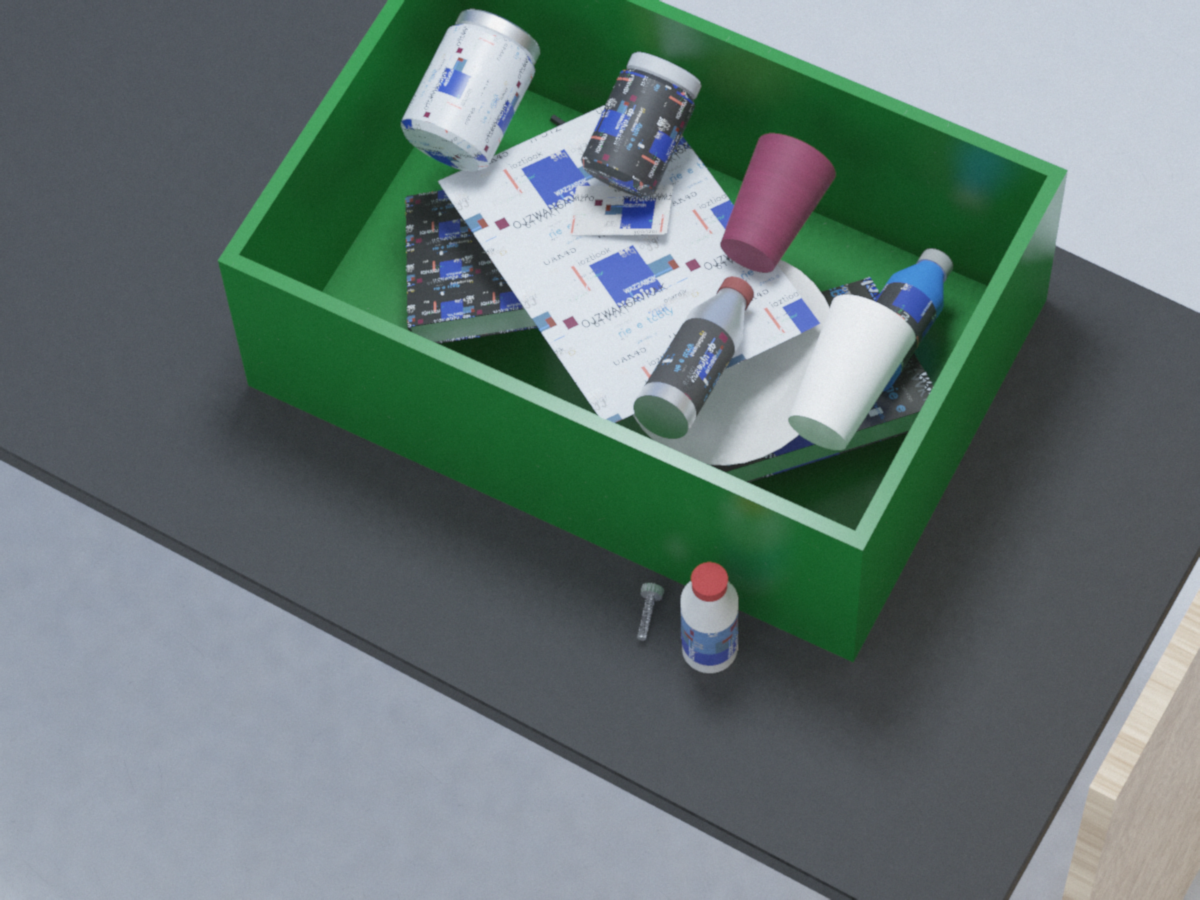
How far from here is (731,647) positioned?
3.04 metres

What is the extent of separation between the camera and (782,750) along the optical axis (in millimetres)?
3032

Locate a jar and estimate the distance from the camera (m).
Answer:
[471, 90], 3.085 m

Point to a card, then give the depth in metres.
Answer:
[620, 212], 3.108 metres

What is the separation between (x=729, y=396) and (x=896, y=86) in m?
1.17

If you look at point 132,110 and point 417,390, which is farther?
point 132,110

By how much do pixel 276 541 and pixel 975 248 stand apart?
0.67 metres

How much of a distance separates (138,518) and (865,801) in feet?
2.25

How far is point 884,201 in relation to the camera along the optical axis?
319.6 cm

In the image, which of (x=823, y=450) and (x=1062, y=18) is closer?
(x=823, y=450)

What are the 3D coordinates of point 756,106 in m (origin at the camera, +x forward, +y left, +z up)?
(3.166, -0.138, 0.303)

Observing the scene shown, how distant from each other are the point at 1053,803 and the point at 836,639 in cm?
22.8

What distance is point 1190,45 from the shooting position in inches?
164.49

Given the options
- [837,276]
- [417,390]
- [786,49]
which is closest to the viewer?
[417,390]

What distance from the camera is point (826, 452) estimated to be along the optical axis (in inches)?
122.27

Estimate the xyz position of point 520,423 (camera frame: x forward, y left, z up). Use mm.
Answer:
(2991, 66, 22)

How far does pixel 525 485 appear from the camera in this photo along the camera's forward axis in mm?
3094

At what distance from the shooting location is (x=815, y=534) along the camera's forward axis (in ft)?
9.48

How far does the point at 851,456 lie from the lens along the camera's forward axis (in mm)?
3156
